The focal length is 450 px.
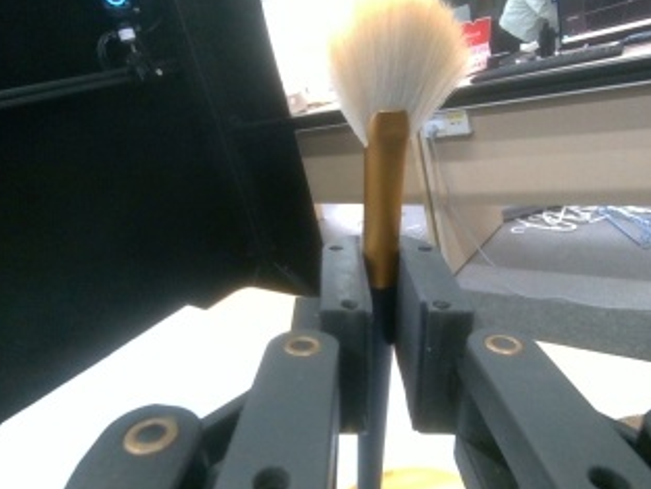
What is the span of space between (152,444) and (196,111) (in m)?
1.420

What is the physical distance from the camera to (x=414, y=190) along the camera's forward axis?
1.696 m

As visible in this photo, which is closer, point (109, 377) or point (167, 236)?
point (109, 377)

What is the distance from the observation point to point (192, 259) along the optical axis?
1.421 m

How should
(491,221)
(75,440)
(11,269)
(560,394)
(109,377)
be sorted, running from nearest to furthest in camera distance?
(560,394) → (75,440) → (109,377) → (11,269) → (491,221)

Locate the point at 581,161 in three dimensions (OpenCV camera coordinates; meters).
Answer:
(0.770, -0.250, 1.336)

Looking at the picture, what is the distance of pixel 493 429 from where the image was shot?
62 millimetres

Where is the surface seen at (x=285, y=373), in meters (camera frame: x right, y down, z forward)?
(-0.006, 0.018, 0.065)

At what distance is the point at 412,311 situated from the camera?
8.3 cm

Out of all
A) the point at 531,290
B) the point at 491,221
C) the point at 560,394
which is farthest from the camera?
the point at 491,221

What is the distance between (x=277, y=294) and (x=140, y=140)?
0.864 m

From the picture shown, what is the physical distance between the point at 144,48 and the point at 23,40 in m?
0.283

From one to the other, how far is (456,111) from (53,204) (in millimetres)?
1197

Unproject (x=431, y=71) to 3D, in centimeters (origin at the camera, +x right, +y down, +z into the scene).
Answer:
(2.0, -3.3, 8.5)

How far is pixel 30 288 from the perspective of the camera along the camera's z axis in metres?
1.106

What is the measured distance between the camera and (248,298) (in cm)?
65.2

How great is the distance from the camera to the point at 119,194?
1.251m

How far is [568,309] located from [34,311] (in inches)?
60.80

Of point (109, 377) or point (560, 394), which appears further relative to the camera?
point (109, 377)

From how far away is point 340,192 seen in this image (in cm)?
192.0

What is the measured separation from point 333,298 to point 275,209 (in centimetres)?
135.8

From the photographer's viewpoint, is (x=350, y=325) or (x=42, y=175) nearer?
(x=350, y=325)

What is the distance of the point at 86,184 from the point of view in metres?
1.190
